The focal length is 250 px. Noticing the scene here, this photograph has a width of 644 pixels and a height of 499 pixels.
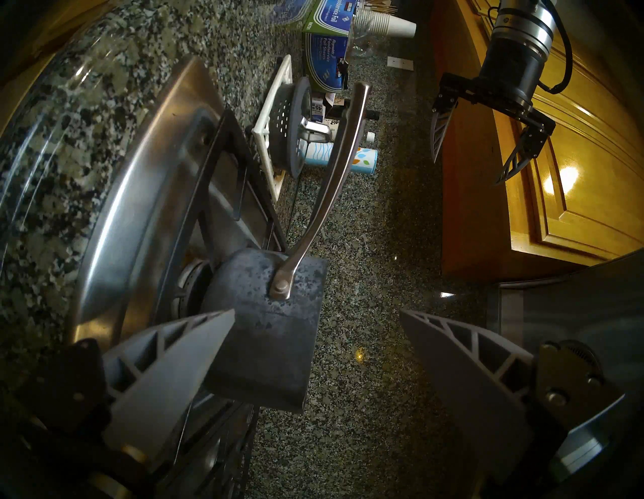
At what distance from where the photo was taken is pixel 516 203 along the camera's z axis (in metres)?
0.436

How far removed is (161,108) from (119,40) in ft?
0.164

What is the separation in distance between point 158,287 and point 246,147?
15.6cm

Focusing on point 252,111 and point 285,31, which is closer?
point 252,111

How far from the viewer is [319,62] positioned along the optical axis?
0.499 meters

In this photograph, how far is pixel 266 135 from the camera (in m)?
0.323

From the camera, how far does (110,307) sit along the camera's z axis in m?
0.123

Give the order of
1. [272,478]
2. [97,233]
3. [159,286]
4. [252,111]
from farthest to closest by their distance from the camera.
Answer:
[272,478] → [252,111] → [159,286] → [97,233]

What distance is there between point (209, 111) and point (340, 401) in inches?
25.85

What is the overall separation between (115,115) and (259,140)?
0.204 meters

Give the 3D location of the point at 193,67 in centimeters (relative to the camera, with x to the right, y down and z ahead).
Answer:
(-9.1, -13.1, 15.6)

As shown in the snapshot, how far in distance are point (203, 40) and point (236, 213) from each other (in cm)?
15.3

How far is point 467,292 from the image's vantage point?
0.661m

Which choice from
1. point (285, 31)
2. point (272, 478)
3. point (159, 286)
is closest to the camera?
point (159, 286)

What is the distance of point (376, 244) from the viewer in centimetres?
70.3

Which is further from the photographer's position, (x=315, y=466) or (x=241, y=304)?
(x=315, y=466)

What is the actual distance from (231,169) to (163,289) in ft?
0.441

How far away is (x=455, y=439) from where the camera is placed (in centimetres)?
54.9

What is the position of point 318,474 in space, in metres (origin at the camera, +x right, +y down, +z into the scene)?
(0.003, 0.574, 0.533)

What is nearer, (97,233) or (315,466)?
(97,233)

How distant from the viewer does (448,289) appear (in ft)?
2.182

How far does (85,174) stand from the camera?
102 mm

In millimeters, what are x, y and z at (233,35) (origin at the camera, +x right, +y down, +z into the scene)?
(-83, -209, 207)
